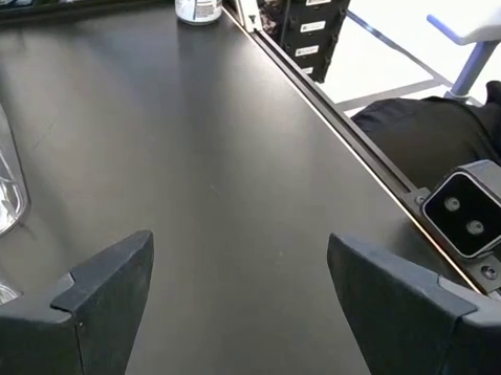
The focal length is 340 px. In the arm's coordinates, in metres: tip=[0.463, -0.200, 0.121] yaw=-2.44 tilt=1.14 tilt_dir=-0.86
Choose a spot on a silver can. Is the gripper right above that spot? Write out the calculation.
Silver can: at (204, 15)
Where the gripper would land: (234, 362)
Gap right in the image ≈ -0.020 m
Gap up in the image ≈ 0.370 m
Image right, in the arm's axes = (cos(yaw), sin(yaw)) = (cos(-2.44), sin(-2.44)) = (-0.764, -0.645)
Image up, in the arm's axes = (-sin(yaw), cos(yaw)) = (0.645, -0.764)
Move = gap right × image right + gap up × image up = -0.020 × (-0.764, -0.645) + 0.370 × (0.645, -0.764) = (0.254, -0.270) m
Target = tip + move = (0.463, -0.200) + (0.254, -0.270) = (0.717, -0.470) m
Distance to move = √(0.254² + (-0.270)²) = 0.371 m
Lined up (within 0.02 m)? 0.371 ≥ 0.02, so no
